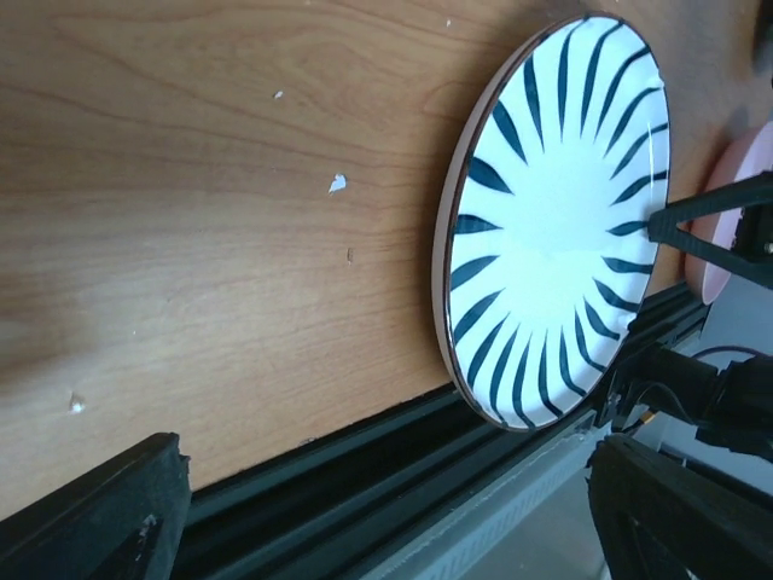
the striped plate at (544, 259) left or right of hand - Right
